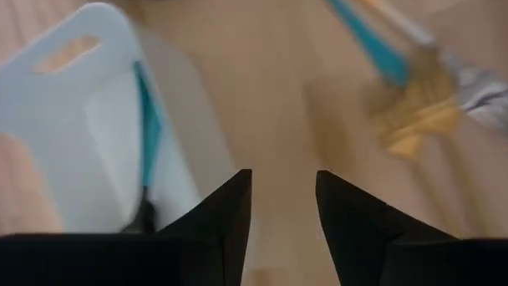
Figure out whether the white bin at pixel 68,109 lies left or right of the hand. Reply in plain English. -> That's left.
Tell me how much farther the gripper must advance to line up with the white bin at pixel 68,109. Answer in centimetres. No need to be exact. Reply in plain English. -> Roughly 13cm.
